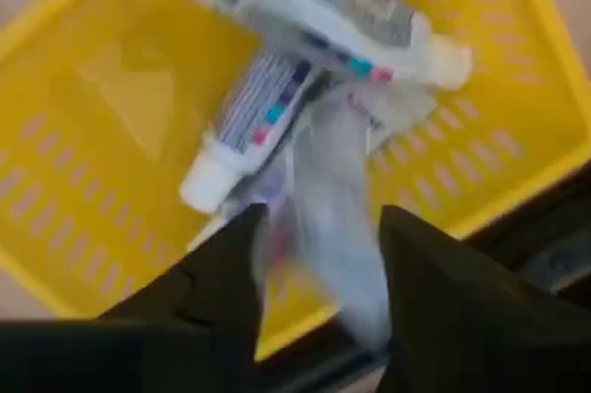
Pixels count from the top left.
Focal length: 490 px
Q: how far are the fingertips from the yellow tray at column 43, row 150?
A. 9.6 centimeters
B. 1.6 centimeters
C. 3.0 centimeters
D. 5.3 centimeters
A. 9.6 centimeters
